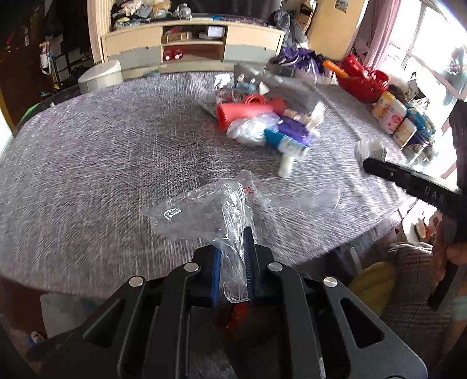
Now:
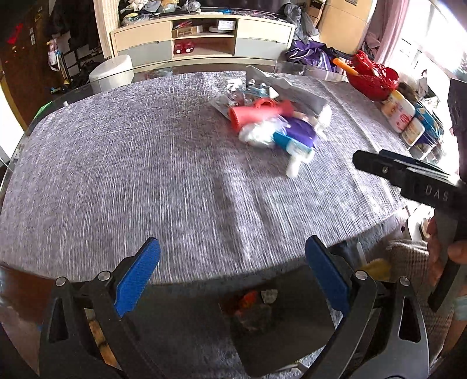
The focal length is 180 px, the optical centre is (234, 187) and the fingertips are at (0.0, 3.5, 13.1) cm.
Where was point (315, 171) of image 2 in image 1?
[310, 171]
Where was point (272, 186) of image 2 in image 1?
[264, 187]
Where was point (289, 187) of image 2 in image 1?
[282, 187]
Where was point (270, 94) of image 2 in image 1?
[259, 91]
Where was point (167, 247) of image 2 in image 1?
[147, 256]
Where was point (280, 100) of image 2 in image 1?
[270, 98]
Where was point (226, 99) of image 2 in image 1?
[214, 97]
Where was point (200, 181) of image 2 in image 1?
[184, 182]
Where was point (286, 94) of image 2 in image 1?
[276, 92]
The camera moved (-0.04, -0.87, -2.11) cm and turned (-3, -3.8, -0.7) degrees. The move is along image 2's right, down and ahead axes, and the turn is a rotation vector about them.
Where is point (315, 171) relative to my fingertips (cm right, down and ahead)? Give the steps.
In image 1: (310, 171)
Lens distortion: too large to triangulate
Depth by eye ≈ 22.4 cm
Right of the camera ≈ 11.0 cm
Down from the camera ≈ -2.2 cm
Offset = (right, down, depth) − fingertips = (11.0, -2.2, 22.4) − (0.0, 3.5, 13.1) = (11.0, -5.7, 9.3) cm
Is that point where the fingertips would close? no
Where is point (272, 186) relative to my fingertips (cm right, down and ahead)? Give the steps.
In image 1: (264, 187)
Lens distortion: small
With the camera's turn undone = (264, 187) rotated by (3, 3.8, 0.7) degrees = (277, 178)
Shift in y = 178 − 186 = -8 px, too small to triangulate
Depth by eye ≈ 20.5 cm
Right of the camera ≈ 4.5 cm
Down from the camera ≈ -0.1 cm
Offset = (right, down, depth) − fingertips = (4.5, -0.1, 20.5) − (0.0, 3.5, 13.1) = (4.5, -3.6, 7.4) cm
Is that point where the fingertips would close? no
